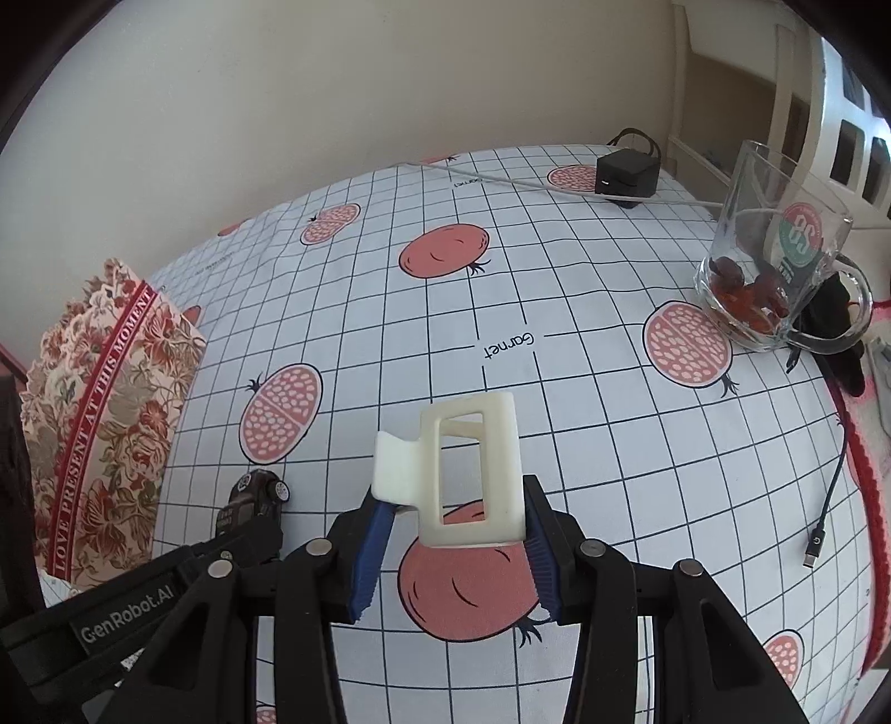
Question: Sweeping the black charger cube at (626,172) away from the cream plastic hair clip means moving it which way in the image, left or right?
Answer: Right.

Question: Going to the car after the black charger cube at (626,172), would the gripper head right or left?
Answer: Left.

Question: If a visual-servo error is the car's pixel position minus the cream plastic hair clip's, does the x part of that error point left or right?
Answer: Left.

